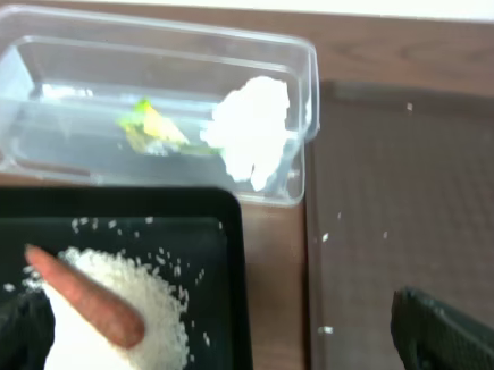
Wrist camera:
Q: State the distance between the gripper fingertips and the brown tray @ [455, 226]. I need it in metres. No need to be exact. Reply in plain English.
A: Distance from the claw tips to the brown tray is estimated at 0.35 meters.
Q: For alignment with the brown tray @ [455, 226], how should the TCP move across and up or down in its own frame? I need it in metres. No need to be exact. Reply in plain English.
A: The sideways and vertical offset from the gripper's axis to the brown tray @ [455, 226] is 0.23 meters to the right and 0.13 meters down.
